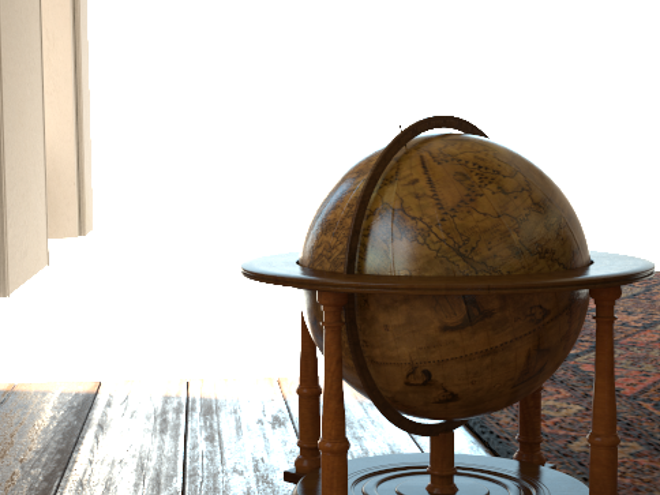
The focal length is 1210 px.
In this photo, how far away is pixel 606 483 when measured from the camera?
3562 millimetres

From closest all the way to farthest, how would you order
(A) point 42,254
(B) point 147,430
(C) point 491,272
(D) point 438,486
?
(C) point 491,272 → (D) point 438,486 → (B) point 147,430 → (A) point 42,254

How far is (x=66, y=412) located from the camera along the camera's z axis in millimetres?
6160

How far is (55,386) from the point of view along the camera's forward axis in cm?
684

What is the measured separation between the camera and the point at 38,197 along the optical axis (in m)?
13.4

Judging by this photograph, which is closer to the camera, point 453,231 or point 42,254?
point 453,231

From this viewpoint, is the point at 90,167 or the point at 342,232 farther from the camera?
the point at 90,167

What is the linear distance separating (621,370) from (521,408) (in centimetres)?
303

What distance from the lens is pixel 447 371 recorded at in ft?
11.6

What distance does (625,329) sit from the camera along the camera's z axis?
8.73 m

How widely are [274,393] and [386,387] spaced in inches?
121

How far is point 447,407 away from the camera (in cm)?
365

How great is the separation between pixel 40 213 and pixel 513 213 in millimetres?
10716

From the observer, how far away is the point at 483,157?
3.63 m

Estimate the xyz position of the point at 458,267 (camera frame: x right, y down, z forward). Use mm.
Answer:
(359, 58, 3444)

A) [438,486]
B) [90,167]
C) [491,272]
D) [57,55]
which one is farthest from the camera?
[90,167]

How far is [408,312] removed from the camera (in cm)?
347

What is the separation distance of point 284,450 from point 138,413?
3.49 ft

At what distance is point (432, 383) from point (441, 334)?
0.58 ft

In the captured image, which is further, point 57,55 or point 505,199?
point 57,55

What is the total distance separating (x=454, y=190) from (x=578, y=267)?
0.45m

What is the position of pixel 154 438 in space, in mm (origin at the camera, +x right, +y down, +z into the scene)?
(-820, 896, 5612)

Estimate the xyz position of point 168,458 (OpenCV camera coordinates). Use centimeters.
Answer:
(-71, 93, 524)
